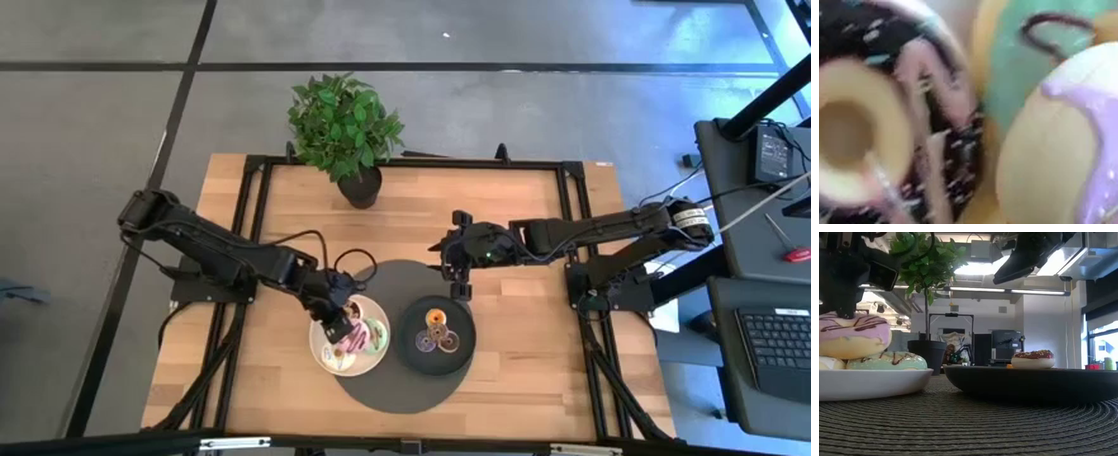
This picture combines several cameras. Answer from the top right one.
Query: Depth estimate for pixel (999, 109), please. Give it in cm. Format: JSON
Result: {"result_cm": 14}
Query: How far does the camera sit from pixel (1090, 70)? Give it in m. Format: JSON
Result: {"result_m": 0.11}
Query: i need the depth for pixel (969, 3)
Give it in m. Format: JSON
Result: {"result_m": 0.16}
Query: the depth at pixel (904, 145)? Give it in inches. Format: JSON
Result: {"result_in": 5}
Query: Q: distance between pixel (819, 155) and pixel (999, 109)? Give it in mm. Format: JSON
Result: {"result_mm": 48}
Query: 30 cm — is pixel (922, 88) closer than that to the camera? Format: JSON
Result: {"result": true}
